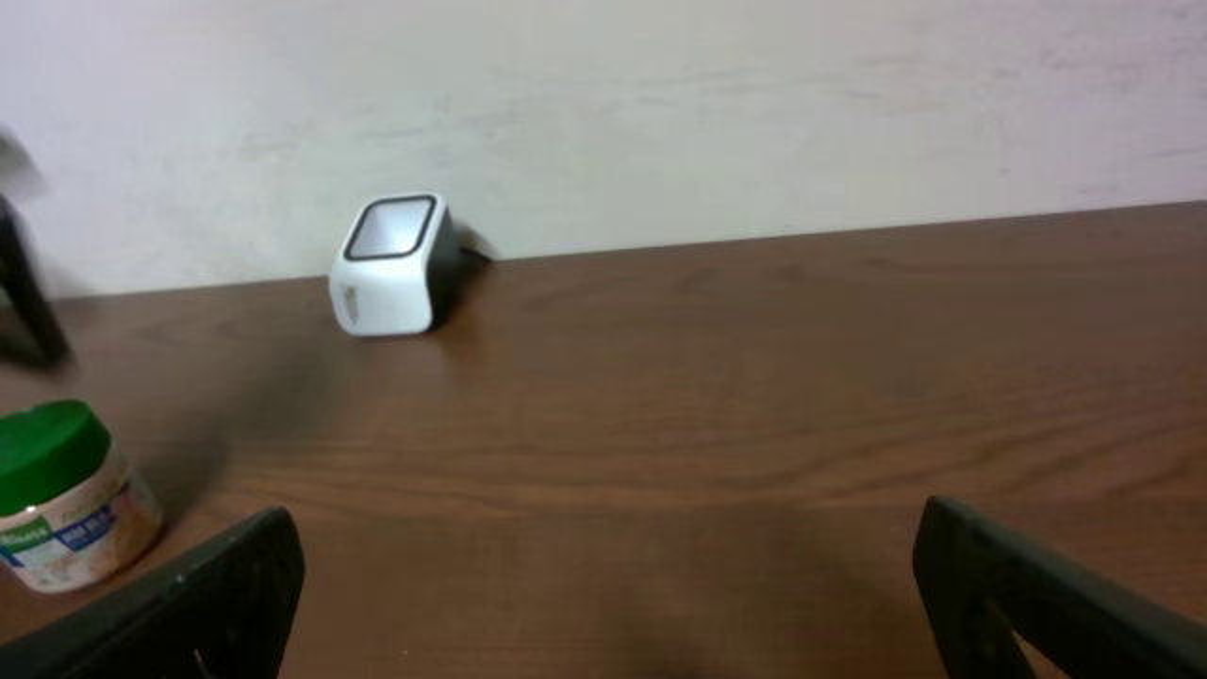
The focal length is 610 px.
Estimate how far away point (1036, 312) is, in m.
0.418
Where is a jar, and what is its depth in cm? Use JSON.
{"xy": [82, 517], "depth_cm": 30.4}
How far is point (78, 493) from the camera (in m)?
0.302
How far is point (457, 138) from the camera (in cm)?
56.9
